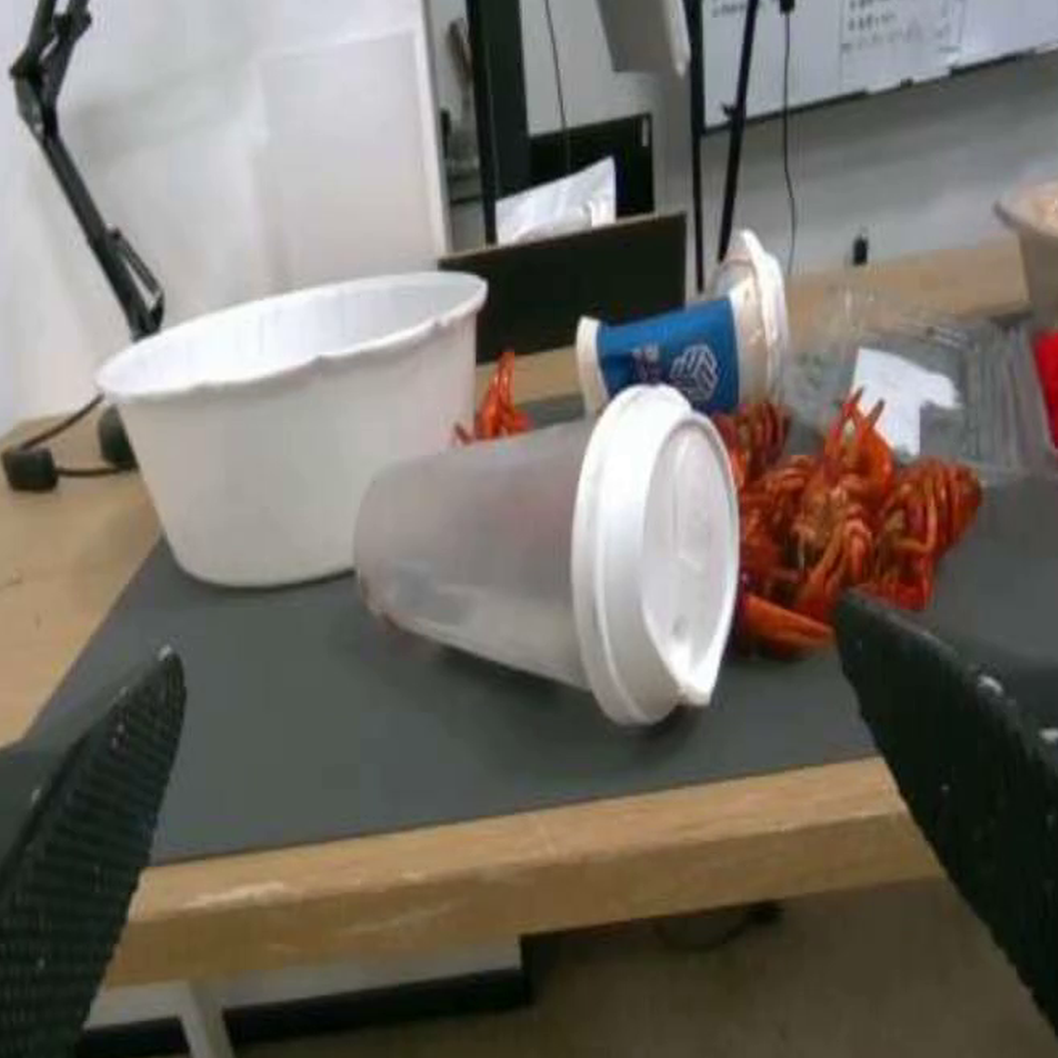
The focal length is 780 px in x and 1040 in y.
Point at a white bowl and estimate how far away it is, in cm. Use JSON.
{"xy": [269, 407], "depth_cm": 37.1}
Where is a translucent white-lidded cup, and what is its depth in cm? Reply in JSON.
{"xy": [563, 552], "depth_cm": 25.0}
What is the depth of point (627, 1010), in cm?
112.0
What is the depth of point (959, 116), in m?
2.528
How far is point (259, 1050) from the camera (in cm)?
115.8
